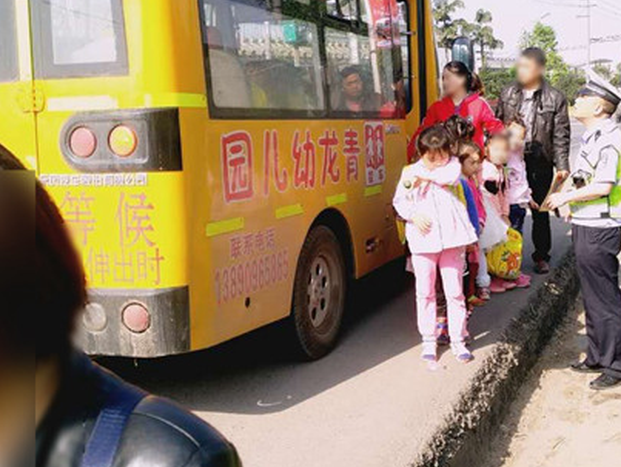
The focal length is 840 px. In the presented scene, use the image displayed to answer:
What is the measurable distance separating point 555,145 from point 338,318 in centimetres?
279

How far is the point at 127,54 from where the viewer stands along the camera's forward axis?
3.93 metres

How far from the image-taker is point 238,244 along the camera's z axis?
14.8 ft

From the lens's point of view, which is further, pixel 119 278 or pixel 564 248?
pixel 564 248

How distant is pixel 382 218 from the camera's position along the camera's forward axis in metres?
6.74

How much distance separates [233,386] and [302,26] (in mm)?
2283

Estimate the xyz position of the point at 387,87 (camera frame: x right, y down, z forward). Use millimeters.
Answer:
(649, -1232, 6980)

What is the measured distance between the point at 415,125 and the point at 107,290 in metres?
4.37

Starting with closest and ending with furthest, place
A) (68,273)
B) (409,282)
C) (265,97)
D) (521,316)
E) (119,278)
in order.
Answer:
1. (68,273)
2. (119,278)
3. (265,97)
4. (521,316)
5. (409,282)

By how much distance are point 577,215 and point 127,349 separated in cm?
288

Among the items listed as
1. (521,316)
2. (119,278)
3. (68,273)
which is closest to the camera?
(68,273)

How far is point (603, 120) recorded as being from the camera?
203 inches

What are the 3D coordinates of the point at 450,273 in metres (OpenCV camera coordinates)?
(0.90, 0.26, 5.34)

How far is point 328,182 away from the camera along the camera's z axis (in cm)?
565

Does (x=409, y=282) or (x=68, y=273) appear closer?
(x=68, y=273)

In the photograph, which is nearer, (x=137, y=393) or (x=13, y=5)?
(x=137, y=393)

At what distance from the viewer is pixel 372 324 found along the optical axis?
6.63m

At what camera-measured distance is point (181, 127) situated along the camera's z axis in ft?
13.1

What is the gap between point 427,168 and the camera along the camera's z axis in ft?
17.6

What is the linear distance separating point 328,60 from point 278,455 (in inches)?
109

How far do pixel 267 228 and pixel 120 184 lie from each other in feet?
3.47

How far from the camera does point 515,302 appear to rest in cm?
668

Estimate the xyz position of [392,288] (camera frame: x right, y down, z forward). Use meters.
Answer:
(0.78, 0.53, 8.03)
